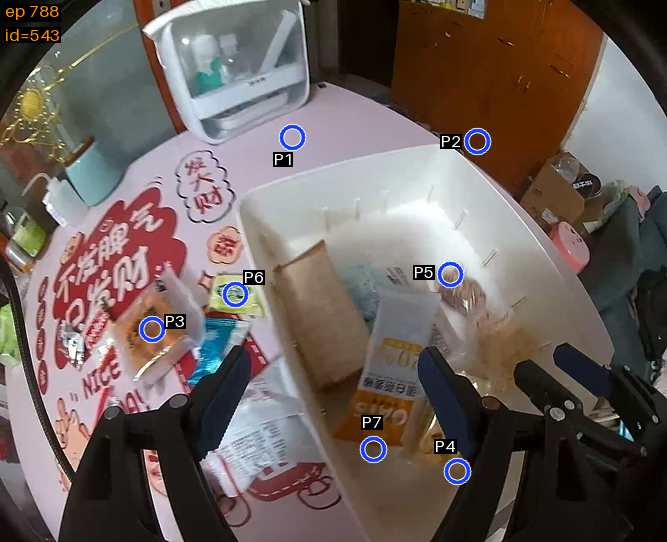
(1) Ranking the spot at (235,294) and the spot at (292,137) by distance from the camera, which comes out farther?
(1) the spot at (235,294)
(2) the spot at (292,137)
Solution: 2
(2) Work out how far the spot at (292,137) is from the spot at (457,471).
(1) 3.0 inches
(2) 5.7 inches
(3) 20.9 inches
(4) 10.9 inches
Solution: 3
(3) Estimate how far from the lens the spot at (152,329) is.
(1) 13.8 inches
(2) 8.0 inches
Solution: 2
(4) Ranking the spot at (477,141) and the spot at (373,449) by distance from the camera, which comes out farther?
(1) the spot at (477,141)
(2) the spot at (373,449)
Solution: 1
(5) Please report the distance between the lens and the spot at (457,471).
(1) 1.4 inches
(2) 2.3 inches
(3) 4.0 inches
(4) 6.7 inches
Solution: 4
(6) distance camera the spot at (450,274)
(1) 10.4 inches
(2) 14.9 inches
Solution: 1
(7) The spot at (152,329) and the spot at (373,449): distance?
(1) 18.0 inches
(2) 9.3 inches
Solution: 2
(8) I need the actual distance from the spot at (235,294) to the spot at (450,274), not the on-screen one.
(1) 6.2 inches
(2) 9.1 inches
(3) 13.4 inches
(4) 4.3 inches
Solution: 2
